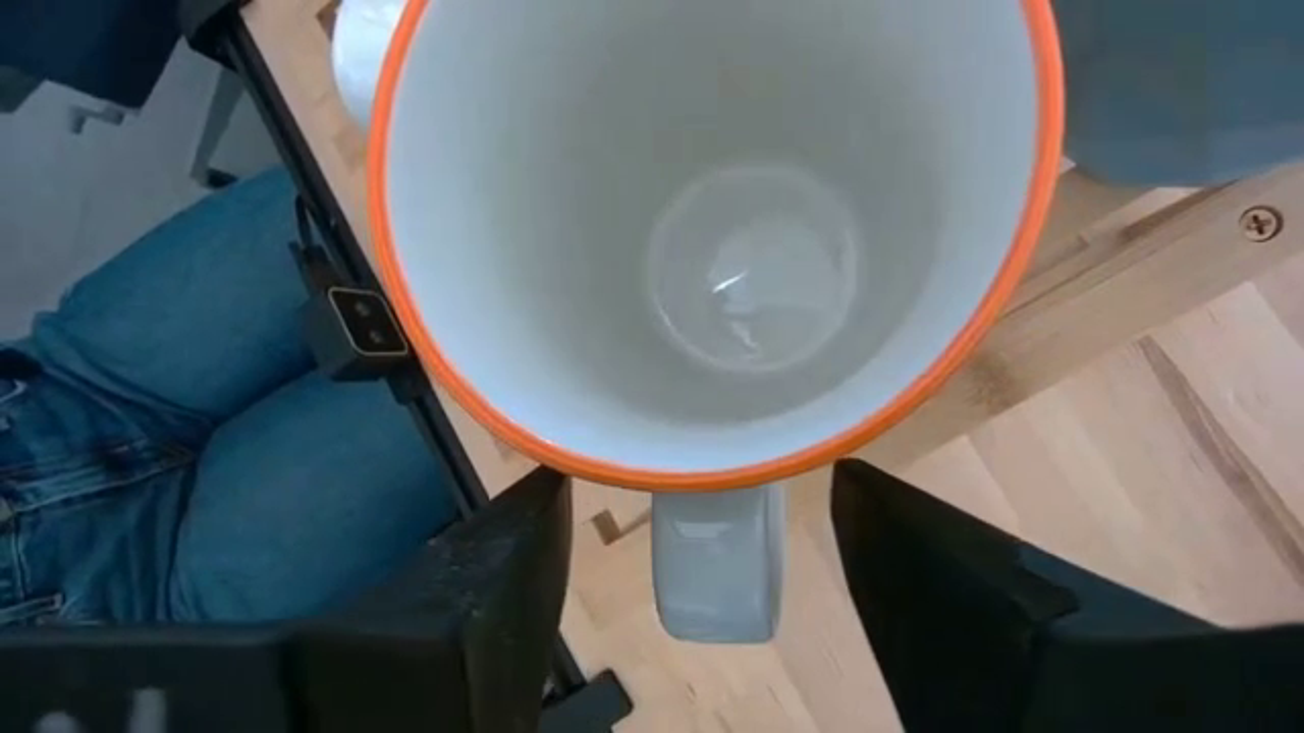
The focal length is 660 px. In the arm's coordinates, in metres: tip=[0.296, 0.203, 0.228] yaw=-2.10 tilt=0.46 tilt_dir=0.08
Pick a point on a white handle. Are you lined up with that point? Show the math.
White handle: at (718, 530)
Spot straight below the gripper: (710, 481)
Error right in the image ≈ 0.005 m
Error up in the image ≈ -0.004 m
Image right, in the arm's axes = (cos(yaw), sin(yaw)) = (cos(-2.10), sin(-2.10)) = (-0.505, -0.863)
Image up, in the arm's axes = (-sin(yaw), cos(yaw)) = (0.863, -0.505)
Move = error right × image right + error up × image up = 0.005 × (-0.505, -0.863) + (-0.004) × (0.863, -0.505) = (-0.006, -0.002) m
Goal = tip + move = (0.296, 0.203) + (-0.006, -0.002) = (0.290, 0.201) m
Length of the move = √((-0.006)² + (-0.002)²) = 0.006 m
Lined up (within 0.02 m)? 0.006 < 0.02, so yes
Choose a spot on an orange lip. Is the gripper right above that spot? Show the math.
Orange lip: at (604, 471)
Spot straight below the gripper: (710, 481)
Error right in the image ≈ -0.007 m
Error up in the image ≈ 0.005 m
Image right, in the arm's axes = (cos(yaw), sin(yaw)) = (cos(-2.10), sin(-2.10)) = (-0.505, -0.863)
Image up, in the arm's axes = (-sin(yaw), cos(yaw)) = (0.863, -0.505)
Move = error right × image right + error up × image up = -0.007 × (-0.505, -0.863) + 0.005 × (0.863, -0.505) = (0.008, 0.004) m
Goal = tip + move = (0.296, 0.203) + (0.008, 0.004) = (0.304, 0.207) m
Length of the move = √(0.008² + 0.004²) = 0.009 m
Lined up (within 0.02 m)? 0.009 < 0.02, so yes
